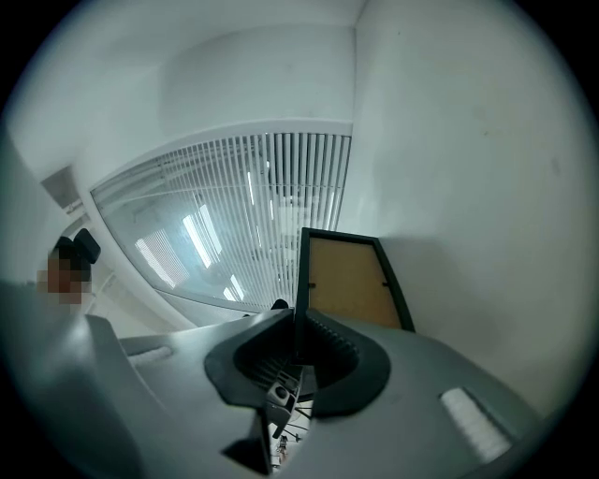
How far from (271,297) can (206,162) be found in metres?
0.80

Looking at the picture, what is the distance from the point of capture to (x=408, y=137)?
11.2cm

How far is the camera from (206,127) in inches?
11.73

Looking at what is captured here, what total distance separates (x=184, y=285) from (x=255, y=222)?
0.93m

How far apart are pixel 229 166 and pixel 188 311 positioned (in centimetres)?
177.4

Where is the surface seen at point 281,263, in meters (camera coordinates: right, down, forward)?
(-0.085, 0.118, 0.647)

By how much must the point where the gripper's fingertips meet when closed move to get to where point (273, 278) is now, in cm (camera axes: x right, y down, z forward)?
(-13.0, 16.0, 61.9)

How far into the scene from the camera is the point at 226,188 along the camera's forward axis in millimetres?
440

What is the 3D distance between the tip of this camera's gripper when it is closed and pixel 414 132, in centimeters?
20.5

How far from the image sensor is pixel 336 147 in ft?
1.12

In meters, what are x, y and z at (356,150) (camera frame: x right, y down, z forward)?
(0.131, -0.205, 0.285)

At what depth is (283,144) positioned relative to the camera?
354mm

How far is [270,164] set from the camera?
390 millimetres

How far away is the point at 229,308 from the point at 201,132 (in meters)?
1.17

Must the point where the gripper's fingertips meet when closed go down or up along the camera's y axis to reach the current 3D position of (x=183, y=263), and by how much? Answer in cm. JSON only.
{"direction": "down", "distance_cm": 10.1}

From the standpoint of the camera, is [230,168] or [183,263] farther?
[183,263]

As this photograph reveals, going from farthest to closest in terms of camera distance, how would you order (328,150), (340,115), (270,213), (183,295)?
(183,295) > (270,213) > (328,150) > (340,115)

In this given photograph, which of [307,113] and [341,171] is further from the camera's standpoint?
[341,171]

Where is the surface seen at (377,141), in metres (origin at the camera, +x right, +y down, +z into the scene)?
(0.124, -0.153, 0.182)

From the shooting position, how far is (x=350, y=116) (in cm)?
27.5

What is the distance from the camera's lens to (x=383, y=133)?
162mm

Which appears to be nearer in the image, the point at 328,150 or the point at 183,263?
the point at 328,150

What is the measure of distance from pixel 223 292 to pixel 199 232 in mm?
515

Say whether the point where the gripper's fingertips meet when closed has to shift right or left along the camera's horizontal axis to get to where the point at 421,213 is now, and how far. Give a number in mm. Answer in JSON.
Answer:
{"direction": "right", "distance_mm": 120}

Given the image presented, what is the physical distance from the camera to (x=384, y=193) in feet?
0.58

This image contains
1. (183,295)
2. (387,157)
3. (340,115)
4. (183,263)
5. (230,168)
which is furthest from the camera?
(183,295)

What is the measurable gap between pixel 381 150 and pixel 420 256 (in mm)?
164
